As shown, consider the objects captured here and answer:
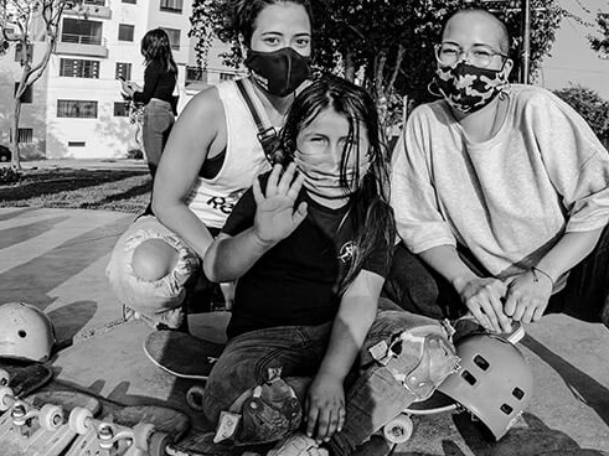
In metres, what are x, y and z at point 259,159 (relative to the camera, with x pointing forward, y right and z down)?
(3.10, -0.19, -0.30)

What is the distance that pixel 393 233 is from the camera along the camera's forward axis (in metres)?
2.70

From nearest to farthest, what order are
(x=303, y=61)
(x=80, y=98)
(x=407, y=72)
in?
(x=303, y=61) → (x=407, y=72) → (x=80, y=98)

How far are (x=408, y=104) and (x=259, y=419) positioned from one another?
2078cm

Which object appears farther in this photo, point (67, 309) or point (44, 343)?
point (67, 309)

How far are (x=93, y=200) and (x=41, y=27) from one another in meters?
35.1

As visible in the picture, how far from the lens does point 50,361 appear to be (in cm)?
352

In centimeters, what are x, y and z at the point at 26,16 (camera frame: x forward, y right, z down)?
(2565, -986, -754)

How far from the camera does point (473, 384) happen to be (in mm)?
2350

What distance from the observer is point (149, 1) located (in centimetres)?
4897

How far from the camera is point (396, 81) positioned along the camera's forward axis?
57.6 feet

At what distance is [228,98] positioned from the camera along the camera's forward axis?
307 cm

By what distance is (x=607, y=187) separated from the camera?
2.59 metres

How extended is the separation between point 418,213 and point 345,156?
0.60 m

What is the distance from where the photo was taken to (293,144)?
2.50 m

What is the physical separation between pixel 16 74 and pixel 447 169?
4771 cm

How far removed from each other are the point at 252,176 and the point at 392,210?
0.70 metres

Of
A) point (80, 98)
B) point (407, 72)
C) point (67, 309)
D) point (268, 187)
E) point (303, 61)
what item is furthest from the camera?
point (80, 98)

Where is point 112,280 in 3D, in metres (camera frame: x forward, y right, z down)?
(3.16, -0.85, 0.24)

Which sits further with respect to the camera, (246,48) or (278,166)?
(246,48)

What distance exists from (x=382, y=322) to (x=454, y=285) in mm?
365

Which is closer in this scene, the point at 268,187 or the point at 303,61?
the point at 268,187

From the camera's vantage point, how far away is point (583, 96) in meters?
66.4
